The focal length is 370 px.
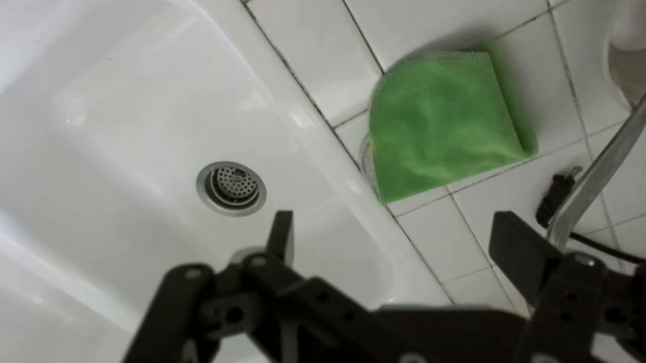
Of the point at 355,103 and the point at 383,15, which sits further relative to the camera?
the point at 355,103

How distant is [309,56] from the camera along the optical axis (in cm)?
26.6

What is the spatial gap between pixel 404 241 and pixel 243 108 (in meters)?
0.28

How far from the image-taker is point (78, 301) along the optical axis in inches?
18.89

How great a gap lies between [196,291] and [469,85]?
8.62 inches

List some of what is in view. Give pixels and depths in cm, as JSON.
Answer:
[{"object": "folded green cloth", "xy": [444, 126], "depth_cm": 27.0}, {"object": "white sink", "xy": [126, 131], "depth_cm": 52.2}]

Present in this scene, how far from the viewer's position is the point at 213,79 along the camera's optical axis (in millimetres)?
476

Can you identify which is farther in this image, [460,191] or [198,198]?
[198,198]

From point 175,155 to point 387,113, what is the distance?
1.244 feet

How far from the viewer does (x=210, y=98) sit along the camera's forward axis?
1.617ft

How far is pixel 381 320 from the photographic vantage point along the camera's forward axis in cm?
8.1

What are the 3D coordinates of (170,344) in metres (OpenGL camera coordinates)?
(-0.034, -0.036, -0.082)

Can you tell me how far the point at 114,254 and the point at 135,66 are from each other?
260 millimetres

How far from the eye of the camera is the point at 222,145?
0.54 m

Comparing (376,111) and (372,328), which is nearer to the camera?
(372,328)

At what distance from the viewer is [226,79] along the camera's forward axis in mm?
474

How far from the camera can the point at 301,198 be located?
0.59 meters

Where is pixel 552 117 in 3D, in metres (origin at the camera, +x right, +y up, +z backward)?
(0.176, 0.050, -0.285)
